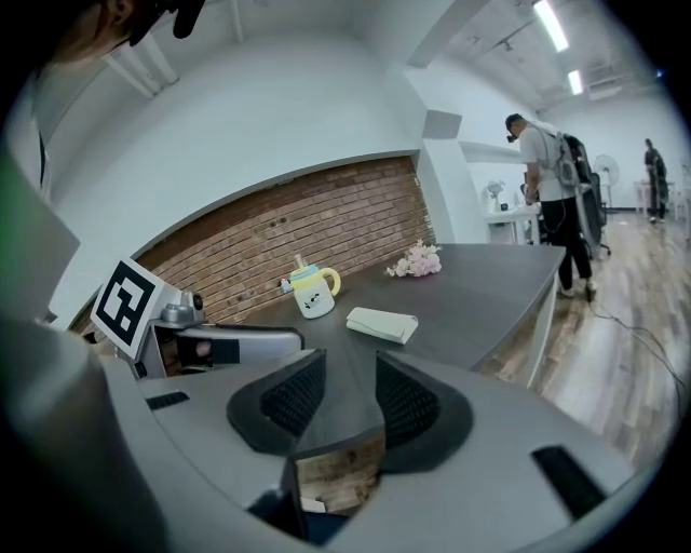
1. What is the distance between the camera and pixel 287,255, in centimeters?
97.8
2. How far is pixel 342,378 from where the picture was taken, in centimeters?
24.8
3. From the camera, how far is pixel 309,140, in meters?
0.785
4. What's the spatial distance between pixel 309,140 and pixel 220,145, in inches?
21.0
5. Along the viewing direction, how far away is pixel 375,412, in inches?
6.8
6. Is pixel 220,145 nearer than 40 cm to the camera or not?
No
